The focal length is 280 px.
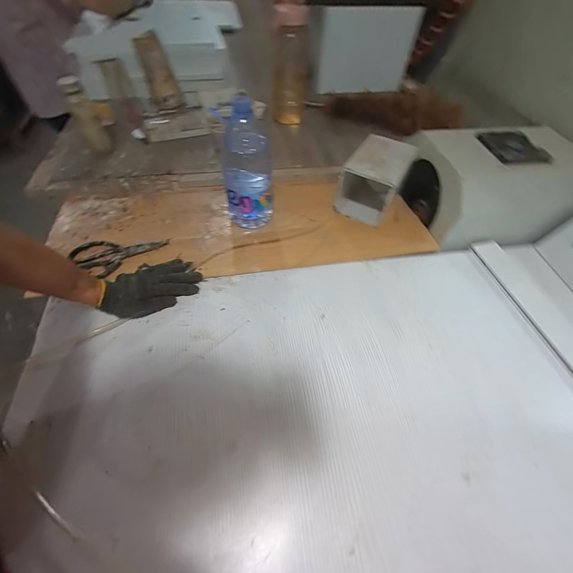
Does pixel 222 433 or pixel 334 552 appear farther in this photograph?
pixel 222 433

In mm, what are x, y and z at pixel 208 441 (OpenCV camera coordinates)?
(-116, 229, 409)

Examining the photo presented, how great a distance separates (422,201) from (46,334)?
2.820 feet

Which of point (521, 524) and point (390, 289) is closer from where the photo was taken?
point (521, 524)

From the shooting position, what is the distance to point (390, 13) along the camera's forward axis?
0.906 metres

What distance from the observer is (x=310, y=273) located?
1.920 feet

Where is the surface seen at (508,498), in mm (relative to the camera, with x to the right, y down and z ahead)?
(309, 294, 384)

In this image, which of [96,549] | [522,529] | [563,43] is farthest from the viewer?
[563,43]

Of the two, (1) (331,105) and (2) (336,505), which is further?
(1) (331,105)

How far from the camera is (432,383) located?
0.467 meters

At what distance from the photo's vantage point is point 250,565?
335mm

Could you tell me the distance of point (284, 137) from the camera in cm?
80.6

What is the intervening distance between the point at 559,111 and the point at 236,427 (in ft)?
4.619

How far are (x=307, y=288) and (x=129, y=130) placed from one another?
0.773 meters

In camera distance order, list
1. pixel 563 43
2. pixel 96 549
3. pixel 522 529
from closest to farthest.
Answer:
pixel 96 549
pixel 522 529
pixel 563 43

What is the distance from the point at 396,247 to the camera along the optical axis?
24.85 inches

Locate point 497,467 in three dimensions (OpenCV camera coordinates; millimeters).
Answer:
(306, 262, 401)

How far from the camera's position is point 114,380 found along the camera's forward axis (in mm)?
454

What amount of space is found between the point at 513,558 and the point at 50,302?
2.660ft

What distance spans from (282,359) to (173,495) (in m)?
0.237

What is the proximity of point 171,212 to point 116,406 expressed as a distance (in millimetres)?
441

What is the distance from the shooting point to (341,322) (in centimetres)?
52.1

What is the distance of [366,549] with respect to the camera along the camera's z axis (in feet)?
1.123
